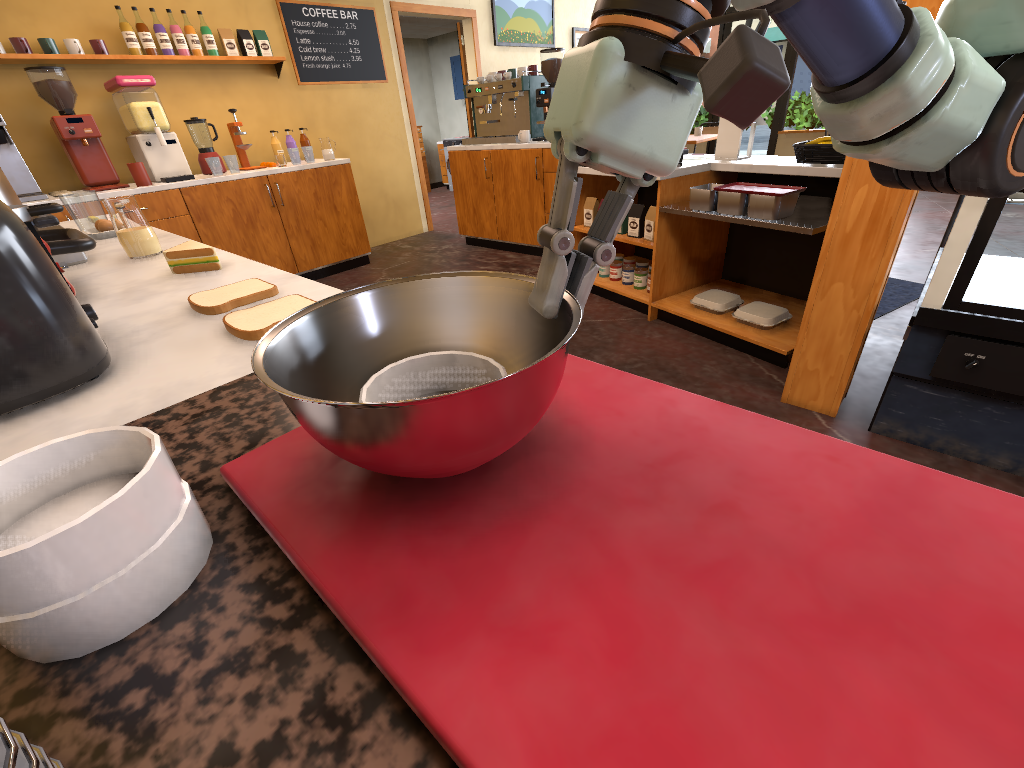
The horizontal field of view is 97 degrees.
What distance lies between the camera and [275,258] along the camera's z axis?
3677mm

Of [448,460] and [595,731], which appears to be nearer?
[595,731]

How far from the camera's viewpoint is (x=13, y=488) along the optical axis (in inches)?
9.78

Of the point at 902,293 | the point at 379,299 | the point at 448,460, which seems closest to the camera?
the point at 448,460

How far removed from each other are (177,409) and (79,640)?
0.251 meters

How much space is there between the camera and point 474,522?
258 millimetres

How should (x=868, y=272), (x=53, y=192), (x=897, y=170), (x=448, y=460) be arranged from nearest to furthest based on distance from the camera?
1. (x=448, y=460)
2. (x=897, y=170)
3. (x=868, y=272)
4. (x=53, y=192)

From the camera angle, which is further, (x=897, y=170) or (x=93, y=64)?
(x=93, y=64)

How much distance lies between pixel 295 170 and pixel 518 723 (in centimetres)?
423.7

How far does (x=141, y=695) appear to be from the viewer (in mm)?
205

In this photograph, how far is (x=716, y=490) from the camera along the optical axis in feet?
0.867

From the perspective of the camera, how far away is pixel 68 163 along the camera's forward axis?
10.250 feet

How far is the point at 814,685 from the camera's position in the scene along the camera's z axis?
174 millimetres

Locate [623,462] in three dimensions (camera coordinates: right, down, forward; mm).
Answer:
(72, 51, 291)

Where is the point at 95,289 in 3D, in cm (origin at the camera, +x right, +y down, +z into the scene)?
(-78.7, -17.9, 85.6)

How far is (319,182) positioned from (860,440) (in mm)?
4023

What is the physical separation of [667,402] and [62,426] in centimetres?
55.7

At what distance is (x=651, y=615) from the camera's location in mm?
203

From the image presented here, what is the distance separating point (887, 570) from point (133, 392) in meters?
0.644

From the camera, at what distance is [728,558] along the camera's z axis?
22.5 cm

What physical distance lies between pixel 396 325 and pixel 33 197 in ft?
12.378

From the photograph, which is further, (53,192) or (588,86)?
(53,192)

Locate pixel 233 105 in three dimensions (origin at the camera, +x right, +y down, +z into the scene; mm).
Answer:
(-2278, -2278, 3702)
